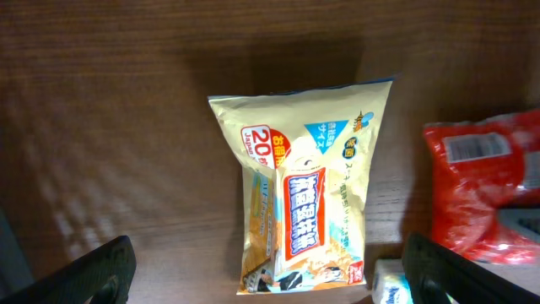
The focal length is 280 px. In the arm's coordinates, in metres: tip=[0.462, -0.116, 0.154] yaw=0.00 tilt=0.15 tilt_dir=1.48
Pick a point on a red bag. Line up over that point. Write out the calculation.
Red bag: at (486, 151)
Going straight down, the gripper lands at: (267, 154)
Offset right in the picture ≈ 0.174 m
Offset up in the picture ≈ -0.002 m
Picture right, in the arm's axes = (cos(yaw), sin(yaw)) = (cos(0.00), sin(0.00)) = (1.000, 0.000)
Picture up, in the arm's axes = (-sin(yaw), cos(yaw)) = (0.000, 1.000)
Move = offset right * picture right + offset up * picture up = 0.174 * (1.000, 0.000) + (-0.002) * (0.000, 1.000) = (0.174, -0.002) m
Target = tip + move = (0.462, -0.116) + (0.174, -0.002) = (0.636, -0.118) m
Length of the move = sqrt(0.174^2 + (-0.002)^2) = 0.174 m
Already lined up (within 0.02 m)? 0.174 >= 0.02, so no
